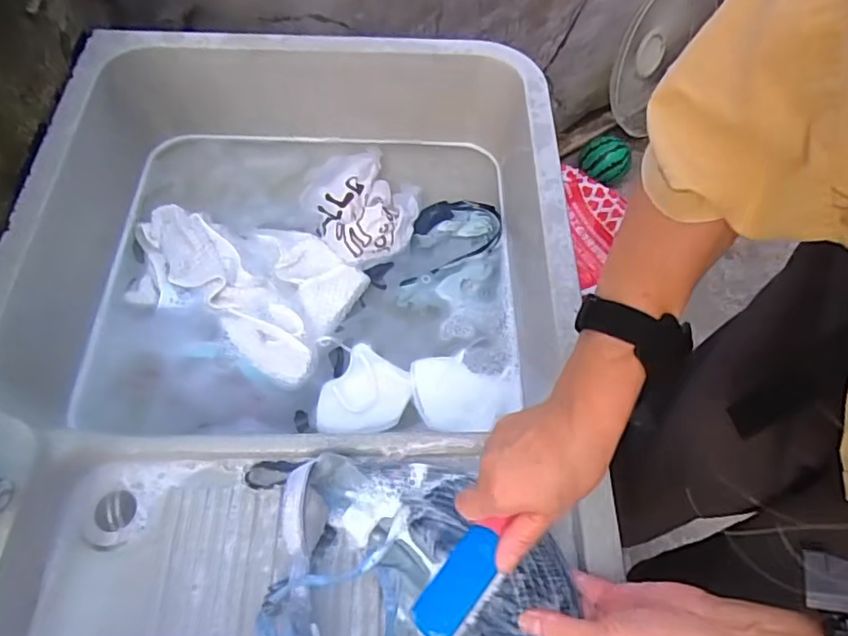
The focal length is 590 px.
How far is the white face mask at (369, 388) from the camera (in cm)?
66.1
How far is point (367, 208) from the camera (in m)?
0.777
